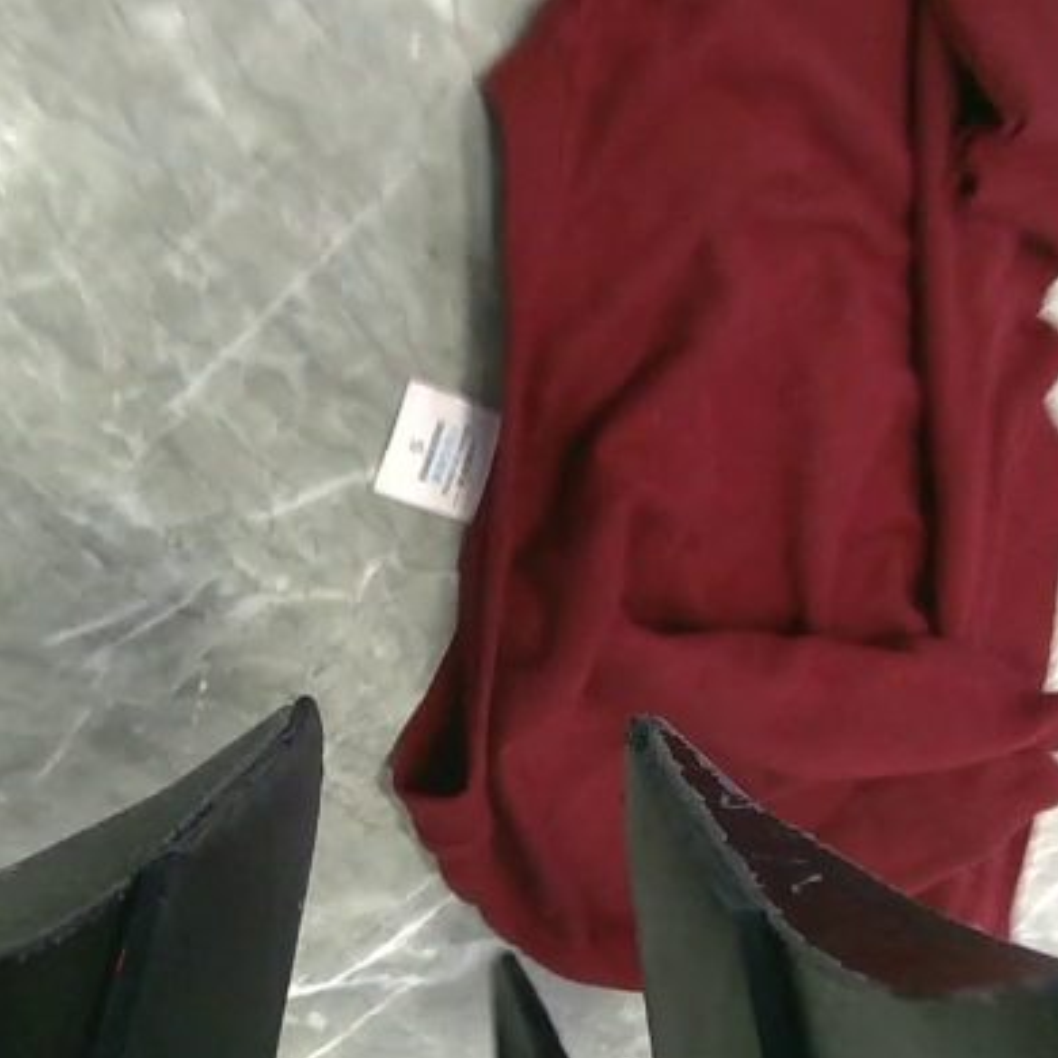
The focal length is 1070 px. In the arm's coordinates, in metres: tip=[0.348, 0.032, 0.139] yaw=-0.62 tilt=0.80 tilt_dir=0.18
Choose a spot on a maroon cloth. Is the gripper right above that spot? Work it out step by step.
Maroon cloth: at (771, 522)
Going straight down, the gripper lands at: (171, 532)
Gap right in the image ~ 0.197 m
Gap up in the image ~ -0.024 m
Image right, in the arm's axes = (cos(yaw), sin(yaw)) = (cos(-0.62), sin(-0.62)) = (0.814, -0.581)
Image up, in the arm's axes = (-sin(yaw), cos(yaw)) = (0.581, 0.814)
Move = gap right * image right + gap up * image up = 0.197 * (0.814, -0.581) + (-0.024) * (0.581, 0.814) = (0.146, -0.134) m
Goal = tip + move = (0.348, 0.032) + (0.146, -0.134) = (0.494, -0.102) m
Distance to move = sqrt(0.146**2 + (-0.134)**2) = 0.198 m
Lined up (within 0.02 m)? 0.198 >= 0.02, so no
